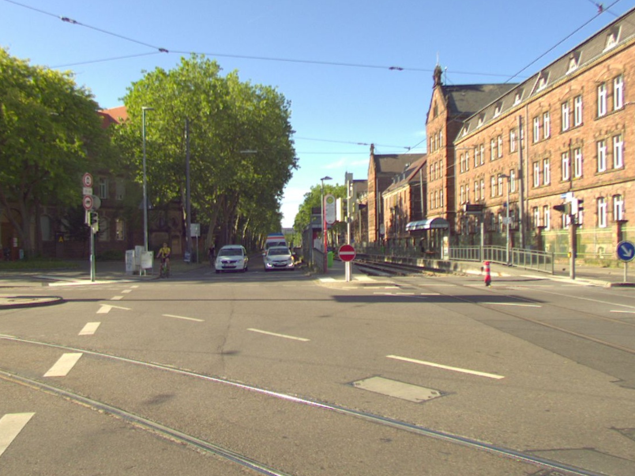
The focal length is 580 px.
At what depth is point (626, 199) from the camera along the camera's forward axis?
39.9m

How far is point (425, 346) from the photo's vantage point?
28.6 ft

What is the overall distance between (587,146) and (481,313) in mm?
35960

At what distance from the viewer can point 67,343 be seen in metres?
8.84

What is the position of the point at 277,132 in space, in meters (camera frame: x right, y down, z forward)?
(-4.05, -9.96, 55.87)

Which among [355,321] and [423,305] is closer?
[355,321]

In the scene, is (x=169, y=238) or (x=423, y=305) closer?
(x=423, y=305)

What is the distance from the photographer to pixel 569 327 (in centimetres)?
1100

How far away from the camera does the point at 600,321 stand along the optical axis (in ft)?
38.8

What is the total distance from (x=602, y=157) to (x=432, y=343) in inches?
1541

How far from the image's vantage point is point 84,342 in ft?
29.0

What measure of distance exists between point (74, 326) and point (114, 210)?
5163 cm

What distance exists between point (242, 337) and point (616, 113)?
39142 millimetres

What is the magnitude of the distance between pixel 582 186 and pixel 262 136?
25.4 meters

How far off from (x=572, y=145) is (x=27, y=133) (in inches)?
1518

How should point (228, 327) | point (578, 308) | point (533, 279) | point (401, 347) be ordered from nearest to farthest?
point (401, 347) → point (228, 327) → point (578, 308) → point (533, 279)

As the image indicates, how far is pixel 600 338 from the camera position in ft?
31.7

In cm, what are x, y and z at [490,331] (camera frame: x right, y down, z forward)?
(293, 156, 1041)

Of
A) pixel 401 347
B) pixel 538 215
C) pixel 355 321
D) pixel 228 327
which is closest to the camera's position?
pixel 401 347

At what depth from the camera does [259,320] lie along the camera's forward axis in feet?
38.1

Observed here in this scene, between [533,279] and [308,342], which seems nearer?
[308,342]

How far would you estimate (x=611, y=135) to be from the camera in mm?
41576

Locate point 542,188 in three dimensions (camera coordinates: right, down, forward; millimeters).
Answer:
(18603, -4011, 51544)
